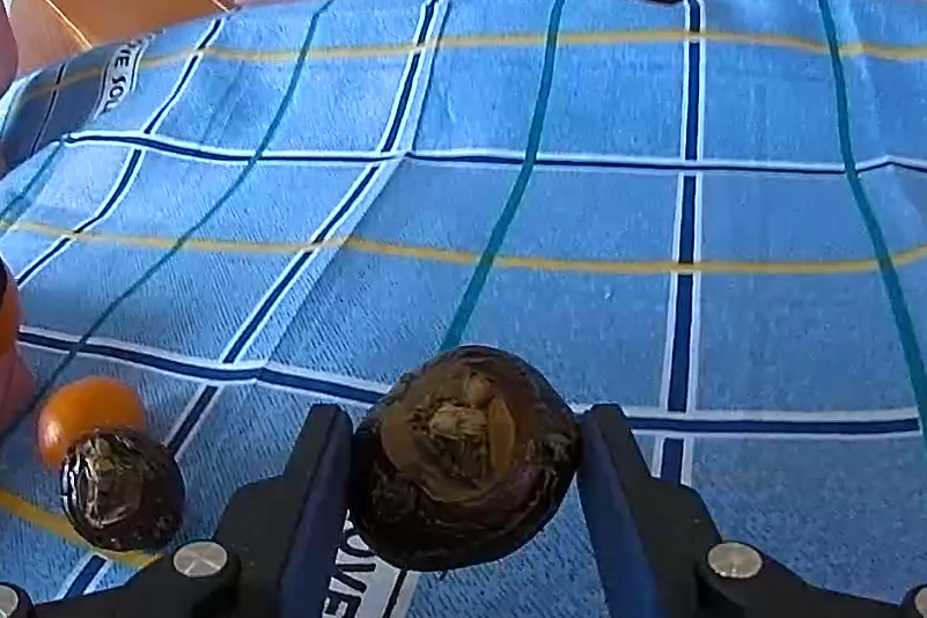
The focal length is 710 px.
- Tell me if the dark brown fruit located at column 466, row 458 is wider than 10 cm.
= no
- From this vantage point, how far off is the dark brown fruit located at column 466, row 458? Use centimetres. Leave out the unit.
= 10.8
